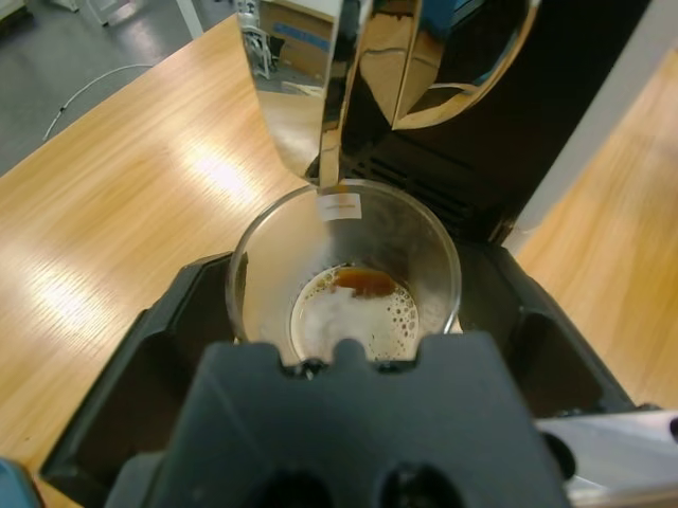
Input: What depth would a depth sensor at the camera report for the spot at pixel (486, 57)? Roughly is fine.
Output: roughly 60mm
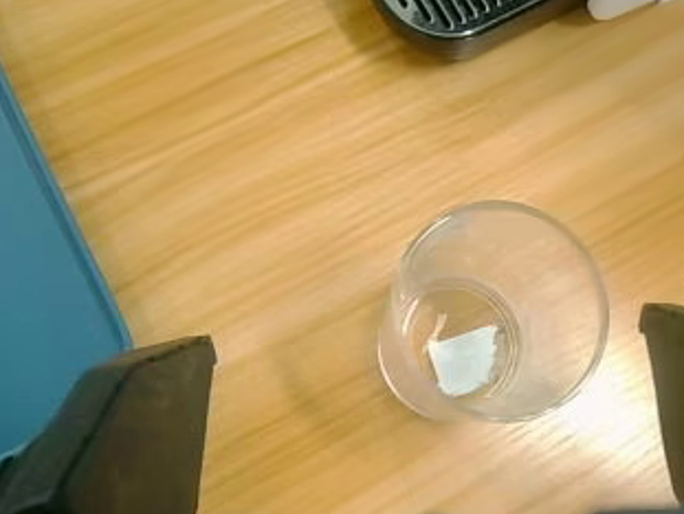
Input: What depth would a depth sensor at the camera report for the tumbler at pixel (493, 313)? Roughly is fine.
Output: roughly 288mm
